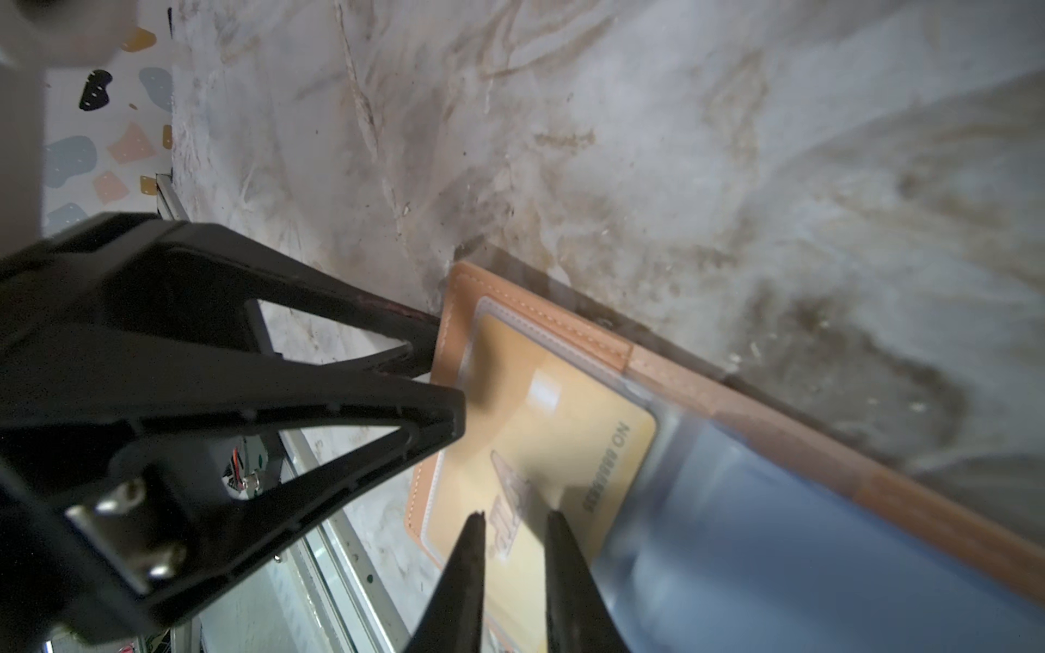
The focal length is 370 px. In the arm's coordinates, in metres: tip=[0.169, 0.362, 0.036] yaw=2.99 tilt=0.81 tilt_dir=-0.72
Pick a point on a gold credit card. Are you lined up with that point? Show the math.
Gold credit card: at (565, 452)
Spot straight below the gripper: (534, 516)
Gap right in the picture: about 0.010 m
Gap up in the picture: about 0.020 m
Picture right, in the arm's axes = (cos(yaw), sin(yaw)) = (cos(2.99), sin(2.99)) = (-0.989, 0.151)
Picture up, in the arm's axes = (-sin(yaw), cos(yaw)) = (-0.151, -0.989)
Move = gap right * picture right + gap up * picture up = 0.010 * (-0.989, 0.151) + 0.020 * (-0.151, -0.989) = (-0.013, -0.018) m
Goal = tip + move = (0.169, 0.362) + (-0.013, -0.018) = (0.156, 0.344) m
Distance to move = sqrt((-0.013)^2 + (-0.018)^2) = 0.022 m
Lined up (within 0.02 m)? 0.022 >= 0.02, so no
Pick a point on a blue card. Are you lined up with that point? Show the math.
Blue card: at (792, 554)
Spot straight below the gripper: (534, 516)
Gap right in the picture: about 0.057 m
Gap up in the picture: about 0.013 m (measured parallel to the ground, though from here the point appears below the landing spot)
Picture right, in the arm's axes = (cos(yaw), sin(yaw)) = (cos(2.99), sin(2.99)) = (-0.989, 0.151)
Picture up, in the arm's axes = (-sin(yaw), cos(yaw)) = (-0.151, -0.989)
Move = gap right * picture right + gap up * picture up = 0.057 * (-0.989, 0.151) + 0.013 * (-0.151, -0.989) = (-0.058, -0.004) m
Goal = tip + move = (0.169, 0.362) + (-0.058, -0.004) = (0.111, 0.358) m
Distance to move = sqrt((-0.058)^2 + (-0.004)^2) = 0.058 m
Lined up (within 0.02 m)? 0.058 >= 0.02, so no
